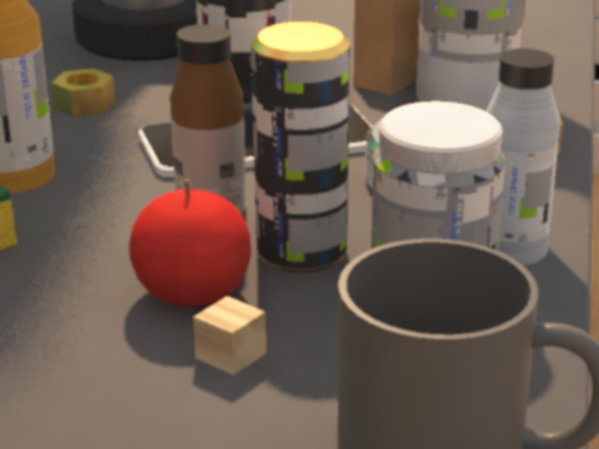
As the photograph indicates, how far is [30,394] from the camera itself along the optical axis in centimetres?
65.5

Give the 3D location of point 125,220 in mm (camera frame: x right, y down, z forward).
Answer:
(-106, -2, 819)

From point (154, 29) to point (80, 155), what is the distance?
7.24 inches

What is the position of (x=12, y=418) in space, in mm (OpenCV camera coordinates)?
(-137, 93, 637)

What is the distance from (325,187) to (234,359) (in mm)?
122

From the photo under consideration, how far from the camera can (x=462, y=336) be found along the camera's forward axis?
1.711ft

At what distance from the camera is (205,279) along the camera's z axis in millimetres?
698

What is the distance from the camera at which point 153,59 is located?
3.489ft

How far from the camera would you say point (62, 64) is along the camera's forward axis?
3.472 feet

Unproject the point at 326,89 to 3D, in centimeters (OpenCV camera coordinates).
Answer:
(1.4, -7.2, 70.8)

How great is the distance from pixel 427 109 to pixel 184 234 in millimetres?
149

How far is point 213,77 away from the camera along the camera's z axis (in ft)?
2.461

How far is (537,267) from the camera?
764mm

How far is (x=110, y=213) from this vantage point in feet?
2.718

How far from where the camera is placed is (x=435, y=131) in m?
0.693
